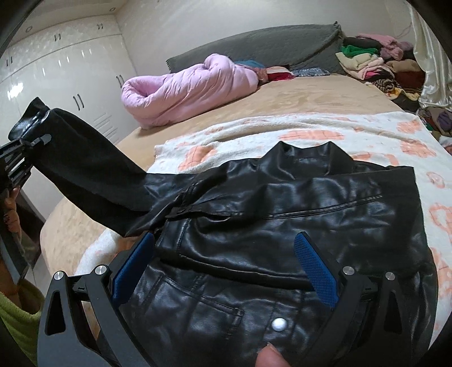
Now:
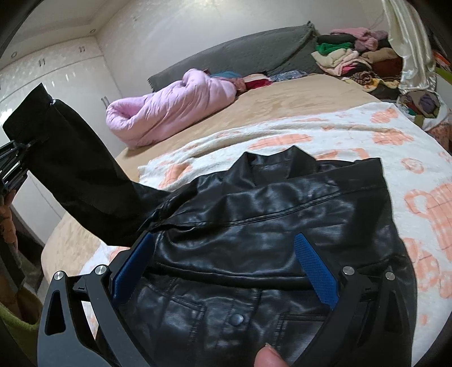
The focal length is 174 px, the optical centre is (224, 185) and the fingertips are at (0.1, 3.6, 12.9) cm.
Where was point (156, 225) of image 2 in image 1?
[182, 212]
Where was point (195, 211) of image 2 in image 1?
[228, 199]
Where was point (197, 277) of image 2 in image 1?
[232, 275]
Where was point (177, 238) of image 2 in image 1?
[207, 228]
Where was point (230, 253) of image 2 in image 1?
[271, 249]
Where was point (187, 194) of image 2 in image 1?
[216, 178]
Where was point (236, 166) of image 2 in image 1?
[271, 155]
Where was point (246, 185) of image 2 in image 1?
[285, 176]
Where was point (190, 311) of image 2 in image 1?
[224, 315]
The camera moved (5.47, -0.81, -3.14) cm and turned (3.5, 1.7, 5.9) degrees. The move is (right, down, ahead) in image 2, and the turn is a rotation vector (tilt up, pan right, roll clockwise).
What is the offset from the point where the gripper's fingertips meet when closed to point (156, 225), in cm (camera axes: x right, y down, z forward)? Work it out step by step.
In image 1: (182, 212)
Lens distortion: too large to triangulate
Depth: about 29.2 cm
Right of the camera: about -12.4 cm
Down from the camera: about 7.4 cm
From the fingertips = (right, down, depth) - fingertips = (-12.4, 7.4, 29.2) - (0.1, 3.6, 12.9) = (-12.5, 3.8, 16.3) cm
If I closed now, would that point be between the fingertips? no
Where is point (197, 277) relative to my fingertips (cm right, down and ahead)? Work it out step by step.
In image 1: (232, 275)
Lens distortion: too large to triangulate
Depth: about 21.9 cm
Right of the camera: about -3.8 cm
Down from the camera: about 13.1 cm
From the fingertips = (right, down, depth) - fingertips = (-3.8, 13.1, 21.9) - (0.1, 3.6, 12.9) = (-3.9, 9.5, 9.0) cm
If I closed now, would that point be between the fingertips? no
